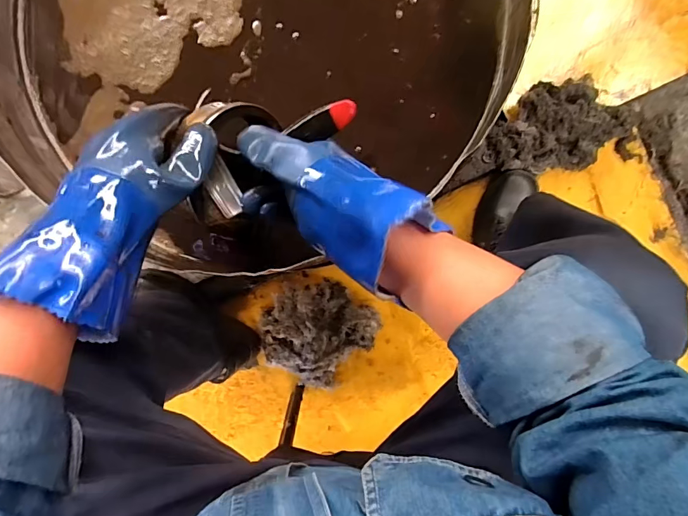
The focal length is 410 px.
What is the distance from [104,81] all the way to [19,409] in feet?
1.227

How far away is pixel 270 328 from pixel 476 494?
0.573m

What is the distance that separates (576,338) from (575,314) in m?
0.015

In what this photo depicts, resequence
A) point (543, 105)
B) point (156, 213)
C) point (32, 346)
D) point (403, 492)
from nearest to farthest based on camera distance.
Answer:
point (403, 492) → point (32, 346) → point (156, 213) → point (543, 105)

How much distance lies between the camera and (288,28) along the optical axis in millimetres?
460

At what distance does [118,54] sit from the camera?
0.476m

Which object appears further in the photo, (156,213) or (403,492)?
(156,213)

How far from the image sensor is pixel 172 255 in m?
0.490

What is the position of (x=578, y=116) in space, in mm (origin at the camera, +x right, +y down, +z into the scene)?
(371, -223, 652)

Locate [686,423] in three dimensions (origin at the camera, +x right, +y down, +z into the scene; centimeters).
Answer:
(16.3, 7.9, 19.0)

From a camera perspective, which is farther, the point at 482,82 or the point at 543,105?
the point at 543,105

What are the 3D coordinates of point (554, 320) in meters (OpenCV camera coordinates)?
(0.123, 0.037, 0.237)

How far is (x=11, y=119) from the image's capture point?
44.8 cm

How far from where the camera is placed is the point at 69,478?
29.3cm

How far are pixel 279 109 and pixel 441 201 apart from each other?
0.371 m

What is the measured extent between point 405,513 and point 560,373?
116 mm

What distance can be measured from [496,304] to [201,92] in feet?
1.302

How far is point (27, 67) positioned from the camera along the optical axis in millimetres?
486

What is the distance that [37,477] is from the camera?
259 mm

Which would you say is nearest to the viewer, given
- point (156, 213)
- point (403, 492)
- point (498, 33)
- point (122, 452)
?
point (403, 492)

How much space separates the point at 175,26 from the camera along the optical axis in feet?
1.544

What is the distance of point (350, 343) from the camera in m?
0.716

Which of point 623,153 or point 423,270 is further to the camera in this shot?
point 623,153
